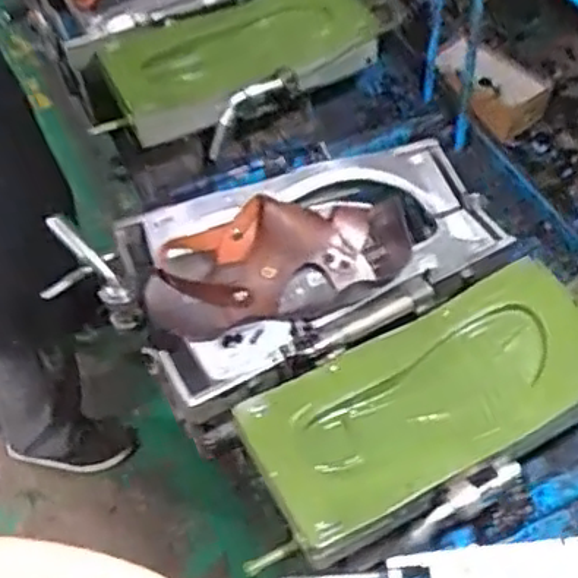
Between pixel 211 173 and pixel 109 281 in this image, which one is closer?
pixel 109 281

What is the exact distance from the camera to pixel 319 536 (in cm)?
73.4

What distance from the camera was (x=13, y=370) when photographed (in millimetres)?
1882

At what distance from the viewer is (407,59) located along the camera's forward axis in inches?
51.87

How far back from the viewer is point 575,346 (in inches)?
32.40

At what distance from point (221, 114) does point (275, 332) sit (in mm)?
385

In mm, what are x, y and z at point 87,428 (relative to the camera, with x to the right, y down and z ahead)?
(-454, 314, 1844)

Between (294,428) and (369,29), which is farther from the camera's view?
(369,29)

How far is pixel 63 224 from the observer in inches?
36.78

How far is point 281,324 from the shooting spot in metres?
0.883

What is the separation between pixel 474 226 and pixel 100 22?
25.72 inches

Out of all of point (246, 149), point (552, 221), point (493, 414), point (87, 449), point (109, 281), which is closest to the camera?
point (493, 414)

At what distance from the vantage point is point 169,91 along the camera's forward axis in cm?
125.0

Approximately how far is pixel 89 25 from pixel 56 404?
0.941 meters

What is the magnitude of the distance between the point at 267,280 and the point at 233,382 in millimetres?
117

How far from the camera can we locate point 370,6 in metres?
1.214

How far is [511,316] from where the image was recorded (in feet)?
2.837

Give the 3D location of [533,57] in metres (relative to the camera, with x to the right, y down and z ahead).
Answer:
(0.740, -0.696, 2.476)

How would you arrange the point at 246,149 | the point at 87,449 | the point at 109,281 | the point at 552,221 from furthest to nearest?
the point at 87,449 > the point at 246,149 > the point at 552,221 > the point at 109,281

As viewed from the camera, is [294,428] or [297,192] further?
[297,192]

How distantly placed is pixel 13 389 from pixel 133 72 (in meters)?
0.935

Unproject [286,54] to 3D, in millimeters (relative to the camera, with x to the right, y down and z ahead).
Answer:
(-3, -349, 1248)

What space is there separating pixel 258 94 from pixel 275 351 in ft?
1.370
